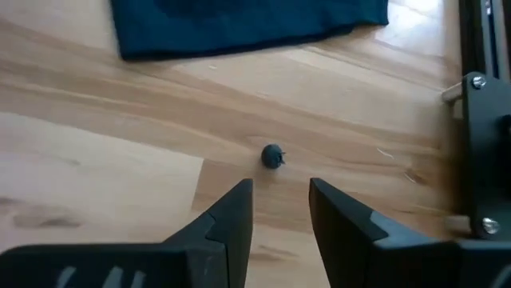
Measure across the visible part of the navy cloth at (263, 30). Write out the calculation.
Physical size ≈ 17.4 cm
Opposite edges: (116, 30), (351, 30)
Apparent size = 351 - 116 = 235 px
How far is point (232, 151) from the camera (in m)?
0.168
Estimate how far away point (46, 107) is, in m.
0.150
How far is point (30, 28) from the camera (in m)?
0.159
